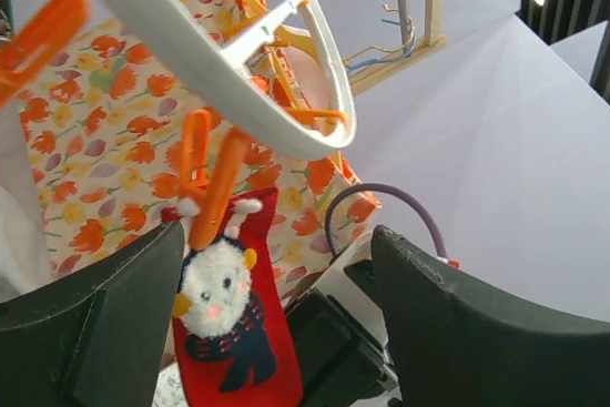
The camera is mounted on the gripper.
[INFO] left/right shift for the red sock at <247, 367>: left by 14 millimeters
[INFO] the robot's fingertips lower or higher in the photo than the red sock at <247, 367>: higher
